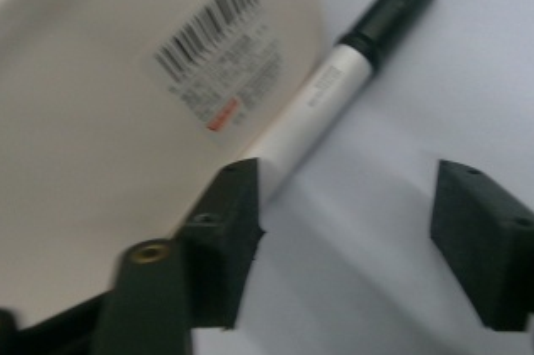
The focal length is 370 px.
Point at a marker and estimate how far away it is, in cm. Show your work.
Pixel: (337, 85)
Edge pixels: (326, 61), (359, 89)
Size in pixels = sqrt((359 - 326)^2 + (89 - 61)^2) = 43 px
Physical size ≈ 1.3 cm
Depth = focal length * physical size / size in pixels = 370 * 1.3 / 43 = 11.2 cm
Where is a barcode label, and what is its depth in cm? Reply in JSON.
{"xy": [215, 51], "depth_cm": 7.4}
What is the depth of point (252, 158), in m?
0.11
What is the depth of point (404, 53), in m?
0.13
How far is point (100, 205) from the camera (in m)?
0.07
